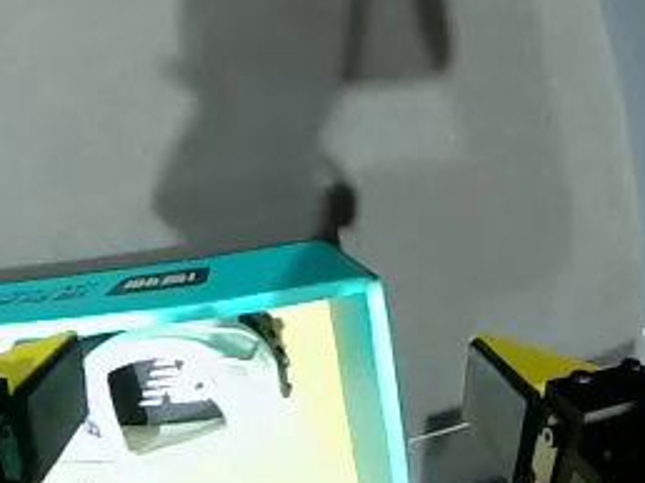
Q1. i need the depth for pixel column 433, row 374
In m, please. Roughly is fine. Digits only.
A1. 0.40

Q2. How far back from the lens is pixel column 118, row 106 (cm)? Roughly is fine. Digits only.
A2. 34

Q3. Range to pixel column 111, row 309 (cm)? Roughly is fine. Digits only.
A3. 24

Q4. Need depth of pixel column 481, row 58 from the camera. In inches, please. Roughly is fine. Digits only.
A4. 15

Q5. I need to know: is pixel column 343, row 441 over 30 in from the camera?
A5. no

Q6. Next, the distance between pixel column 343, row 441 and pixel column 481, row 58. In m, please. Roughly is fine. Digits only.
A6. 0.31

